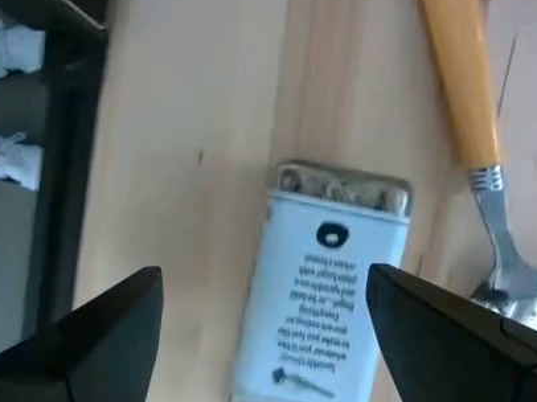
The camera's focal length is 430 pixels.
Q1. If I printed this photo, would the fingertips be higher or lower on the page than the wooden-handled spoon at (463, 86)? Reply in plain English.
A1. In the photo, the fingertips appear lower than the wooden-handled spoon at (463, 86).

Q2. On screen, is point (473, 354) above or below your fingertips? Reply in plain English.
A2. Point (473, 354) appears below the fingertips in the picture.

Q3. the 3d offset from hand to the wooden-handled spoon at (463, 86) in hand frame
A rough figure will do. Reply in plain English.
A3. In the end effector's own frame, reaching the wooden-handled spoon at (463, 86) takes a move of 7cm right, 4cm up and 7cm forward.

